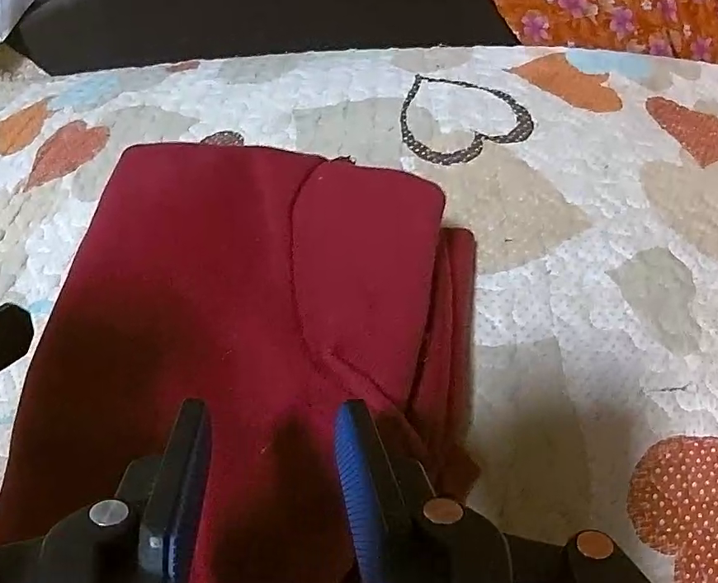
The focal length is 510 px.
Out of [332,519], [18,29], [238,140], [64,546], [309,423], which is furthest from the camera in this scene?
[18,29]

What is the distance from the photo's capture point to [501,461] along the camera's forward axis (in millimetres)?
202

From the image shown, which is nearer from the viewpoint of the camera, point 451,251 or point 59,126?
point 451,251

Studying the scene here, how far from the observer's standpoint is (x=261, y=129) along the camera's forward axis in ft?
1.26

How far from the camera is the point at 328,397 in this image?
0.531 feet

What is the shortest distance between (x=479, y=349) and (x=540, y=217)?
4.03 inches

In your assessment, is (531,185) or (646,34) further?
(646,34)

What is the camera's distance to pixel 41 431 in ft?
0.55

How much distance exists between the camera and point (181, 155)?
0.858ft

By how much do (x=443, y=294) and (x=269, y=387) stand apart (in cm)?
7.7

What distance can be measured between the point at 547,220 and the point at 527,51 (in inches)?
9.86

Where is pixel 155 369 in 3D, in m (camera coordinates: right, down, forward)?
(-0.076, 0.030, 0.179)

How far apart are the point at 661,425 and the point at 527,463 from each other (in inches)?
2.84

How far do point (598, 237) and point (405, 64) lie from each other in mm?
251

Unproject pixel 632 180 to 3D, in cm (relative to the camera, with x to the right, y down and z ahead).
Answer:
(19.0, -7.3, 30.6)

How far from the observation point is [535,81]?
0.39 m

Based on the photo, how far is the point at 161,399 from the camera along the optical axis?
0.17 metres

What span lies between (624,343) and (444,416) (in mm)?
124

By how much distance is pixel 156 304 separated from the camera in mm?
197

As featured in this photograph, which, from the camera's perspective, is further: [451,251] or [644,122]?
[644,122]

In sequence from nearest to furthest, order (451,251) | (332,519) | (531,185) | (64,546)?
(64,546) → (332,519) → (451,251) → (531,185)

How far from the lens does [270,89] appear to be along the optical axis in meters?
0.42

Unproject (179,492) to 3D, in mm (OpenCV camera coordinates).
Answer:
(-30, 36, 81)
